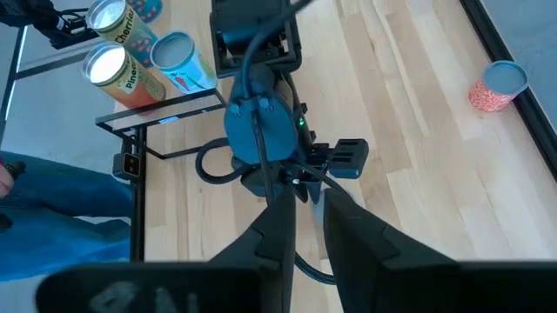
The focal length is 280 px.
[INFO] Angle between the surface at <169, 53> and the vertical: 85 deg
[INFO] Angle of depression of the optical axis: 67 deg
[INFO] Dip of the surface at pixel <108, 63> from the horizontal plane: 4 deg
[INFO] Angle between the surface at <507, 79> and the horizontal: 1 deg
